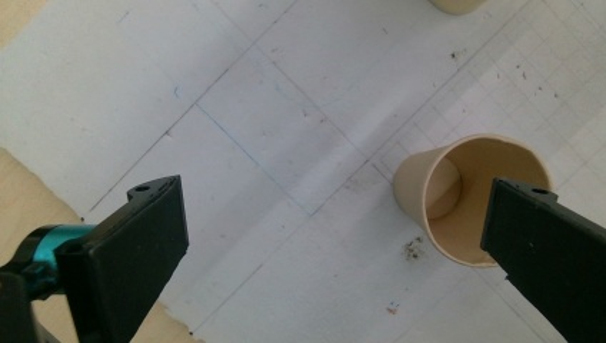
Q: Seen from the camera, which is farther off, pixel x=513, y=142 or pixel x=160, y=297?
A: pixel x=160, y=297
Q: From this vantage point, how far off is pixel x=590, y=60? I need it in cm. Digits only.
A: 24
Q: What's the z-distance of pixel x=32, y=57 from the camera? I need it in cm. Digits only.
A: 23
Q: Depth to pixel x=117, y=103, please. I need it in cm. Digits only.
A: 24
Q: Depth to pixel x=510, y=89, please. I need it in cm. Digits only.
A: 24
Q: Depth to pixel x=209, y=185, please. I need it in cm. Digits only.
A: 24
